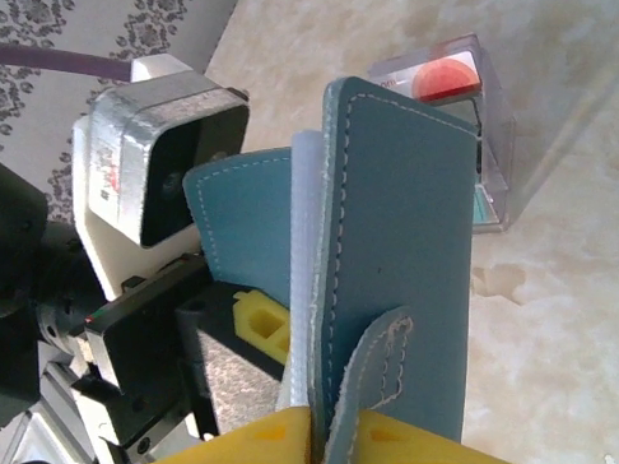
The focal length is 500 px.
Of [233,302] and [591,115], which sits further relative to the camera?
[591,115]

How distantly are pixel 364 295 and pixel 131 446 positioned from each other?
0.373ft

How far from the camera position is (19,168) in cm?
65.3

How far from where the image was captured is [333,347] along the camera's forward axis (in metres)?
0.097

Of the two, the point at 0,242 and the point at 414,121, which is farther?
the point at 0,242

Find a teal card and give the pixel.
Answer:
(482, 204)

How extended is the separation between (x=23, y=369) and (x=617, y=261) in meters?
0.337

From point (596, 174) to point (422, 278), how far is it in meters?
0.277

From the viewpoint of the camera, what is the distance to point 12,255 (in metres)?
0.194

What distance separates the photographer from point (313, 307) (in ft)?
0.312

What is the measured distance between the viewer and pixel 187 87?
15.2 cm

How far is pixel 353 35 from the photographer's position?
54.8cm

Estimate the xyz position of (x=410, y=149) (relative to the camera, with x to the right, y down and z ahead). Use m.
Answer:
(0.022, -0.018, 0.109)

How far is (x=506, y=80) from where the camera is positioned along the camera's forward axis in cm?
40.4

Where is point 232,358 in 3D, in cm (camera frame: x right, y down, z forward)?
(-2.2, 3.6, 14.4)

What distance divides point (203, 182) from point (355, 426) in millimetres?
92

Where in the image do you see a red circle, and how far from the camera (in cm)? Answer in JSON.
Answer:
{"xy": [443, 77], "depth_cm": 35.8}

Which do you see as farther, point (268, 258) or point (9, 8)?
point (9, 8)

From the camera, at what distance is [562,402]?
29.7cm
